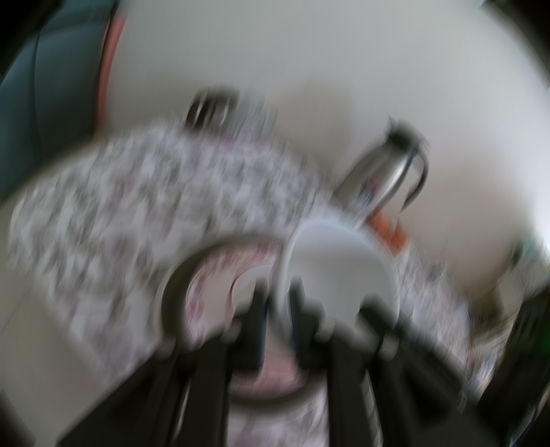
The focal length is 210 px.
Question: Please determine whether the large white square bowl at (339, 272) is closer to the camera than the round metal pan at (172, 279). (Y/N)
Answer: Y

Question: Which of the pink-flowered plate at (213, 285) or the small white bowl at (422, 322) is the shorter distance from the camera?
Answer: pink-flowered plate

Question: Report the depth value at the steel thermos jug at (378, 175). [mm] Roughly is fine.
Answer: 442

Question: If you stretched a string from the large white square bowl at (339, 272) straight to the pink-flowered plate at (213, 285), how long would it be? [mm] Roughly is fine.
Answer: 148

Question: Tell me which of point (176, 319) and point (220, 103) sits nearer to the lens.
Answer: point (176, 319)

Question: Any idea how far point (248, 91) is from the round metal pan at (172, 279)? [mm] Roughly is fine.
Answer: 654

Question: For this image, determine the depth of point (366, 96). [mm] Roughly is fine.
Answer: 467

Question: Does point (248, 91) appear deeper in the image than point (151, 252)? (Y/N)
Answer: Y

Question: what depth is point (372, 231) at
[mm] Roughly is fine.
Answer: 537

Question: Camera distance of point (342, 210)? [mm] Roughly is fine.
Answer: 528

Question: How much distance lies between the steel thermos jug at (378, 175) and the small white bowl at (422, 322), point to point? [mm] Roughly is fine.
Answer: 359

